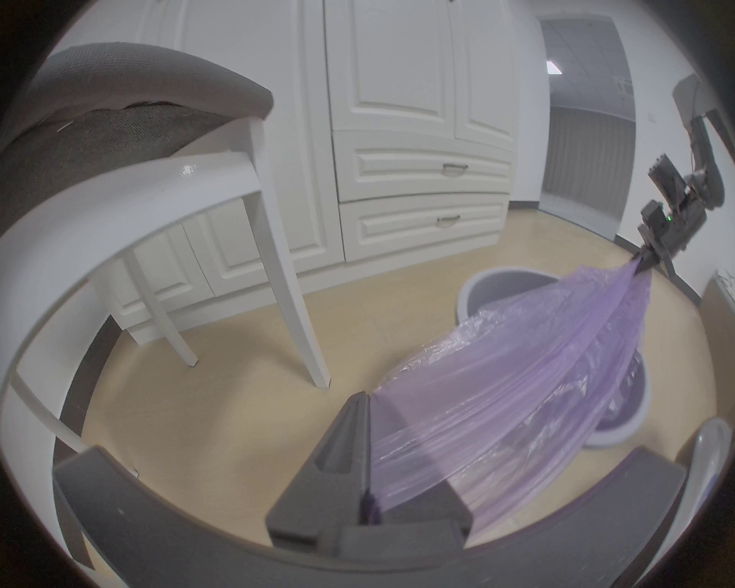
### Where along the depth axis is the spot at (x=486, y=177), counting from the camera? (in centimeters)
62.0

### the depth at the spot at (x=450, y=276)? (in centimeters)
66.1

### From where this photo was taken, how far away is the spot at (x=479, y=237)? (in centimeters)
79.6

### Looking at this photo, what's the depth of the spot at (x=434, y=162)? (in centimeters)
52.1

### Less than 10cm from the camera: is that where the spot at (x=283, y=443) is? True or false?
False

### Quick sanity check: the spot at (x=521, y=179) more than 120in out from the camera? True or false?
False

